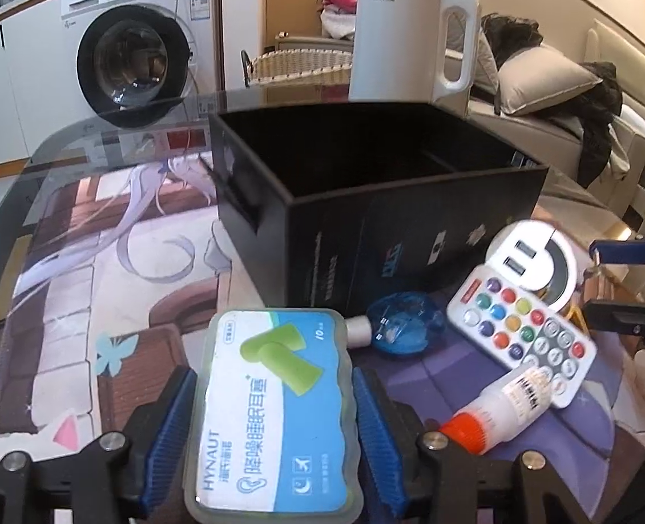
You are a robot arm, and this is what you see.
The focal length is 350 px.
Q1. In terms of distance from the camera, does point (112, 25) exceed point (460, 412)?
A1. yes

Q2. At what distance from the camera does point (341, 135) appear? Reply in plain English.
A2. Looks like 0.238m.

Q3. At which pixel can you see the earplug pack, and how far away, in m?
A3. (275, 414), 0.100m

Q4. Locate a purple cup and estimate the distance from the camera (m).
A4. I don't see any purple cup in this image.

Q5. Can the camera see the orange cap right now?
A5. yes

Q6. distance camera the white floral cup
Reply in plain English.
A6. I don't see any white floral cup in this image.

Q7. Point to a black box, then give the depth in m.
A7. (392, 211), 0.136m

Q8. Point to the blue round bottle, then give the depth in m.
A8. (403, 323), 0.162m

